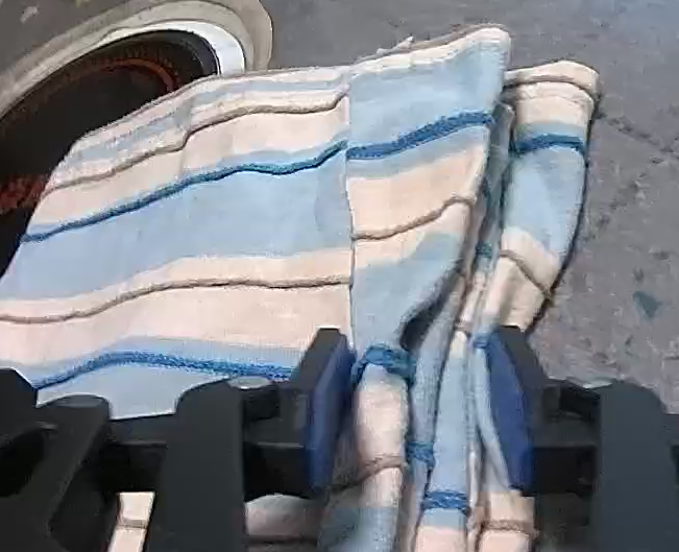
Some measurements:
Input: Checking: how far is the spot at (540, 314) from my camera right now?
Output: 17.6 cm
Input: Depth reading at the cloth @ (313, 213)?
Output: 19.4 cm
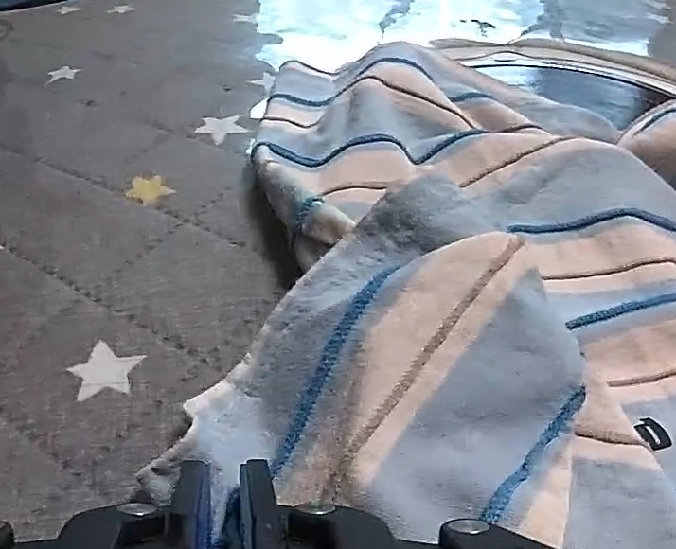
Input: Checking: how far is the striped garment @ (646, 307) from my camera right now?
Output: 22.5 cm
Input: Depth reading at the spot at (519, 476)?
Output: 16.0 cm
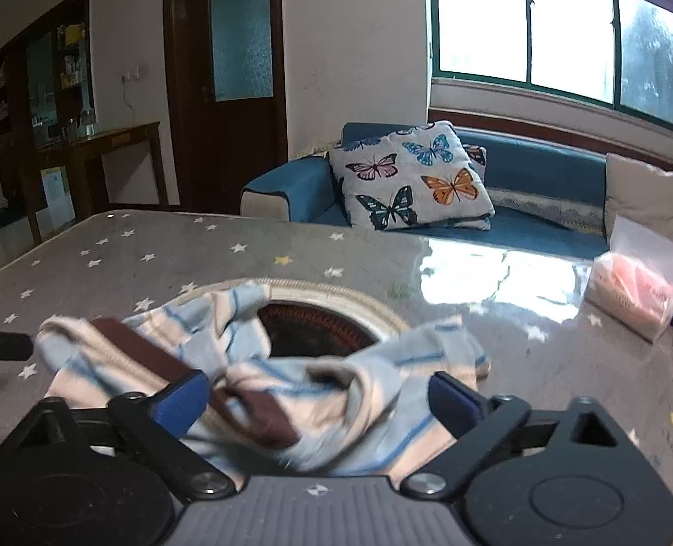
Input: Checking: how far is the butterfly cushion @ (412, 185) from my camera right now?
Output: 144.9 cm
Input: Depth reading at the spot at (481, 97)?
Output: 209.6 cm
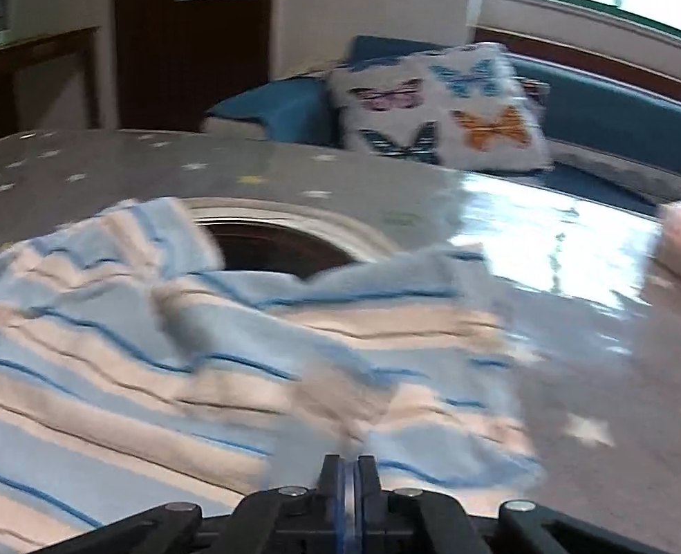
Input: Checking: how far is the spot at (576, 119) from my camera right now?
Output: 163.4 cm
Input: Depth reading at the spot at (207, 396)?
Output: 23.4 cm
